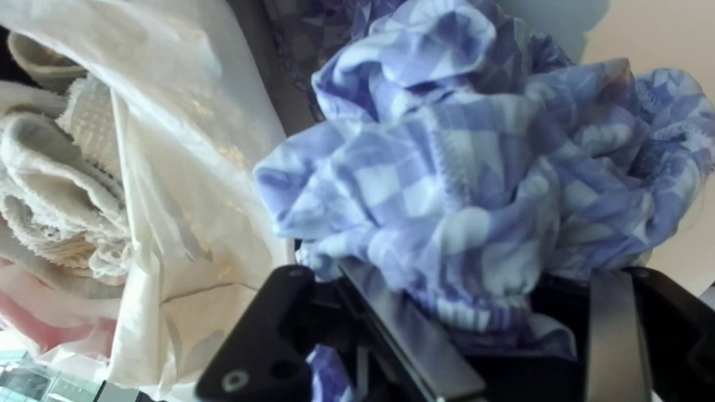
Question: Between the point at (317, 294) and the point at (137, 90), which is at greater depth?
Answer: the point at (137, 90)

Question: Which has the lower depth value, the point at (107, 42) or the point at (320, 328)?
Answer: the point at (320, 328)

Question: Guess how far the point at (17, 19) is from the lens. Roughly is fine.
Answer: ~6 inches

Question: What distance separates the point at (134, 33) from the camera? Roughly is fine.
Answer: ~6 inches

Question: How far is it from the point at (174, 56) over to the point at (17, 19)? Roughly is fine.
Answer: ~2 inches

